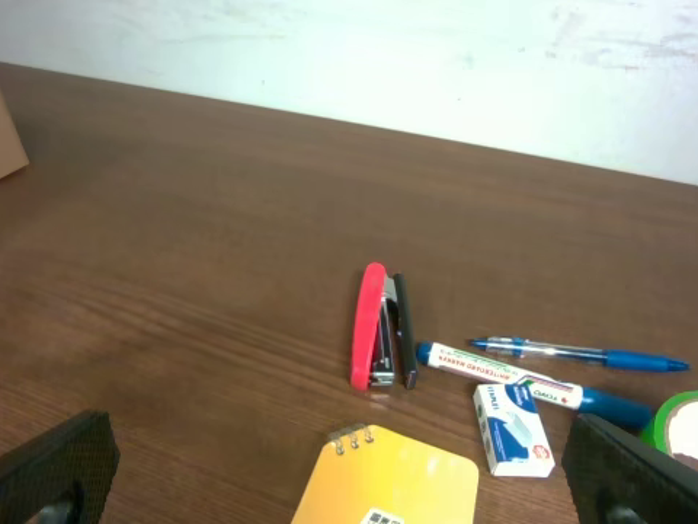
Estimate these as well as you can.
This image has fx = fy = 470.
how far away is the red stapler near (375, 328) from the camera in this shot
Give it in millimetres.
~310 millimetres
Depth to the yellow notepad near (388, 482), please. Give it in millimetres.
~235 millimetres
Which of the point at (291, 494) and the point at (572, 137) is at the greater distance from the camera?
The point at (572, 137)
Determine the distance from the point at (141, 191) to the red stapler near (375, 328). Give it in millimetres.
~297 millimetres
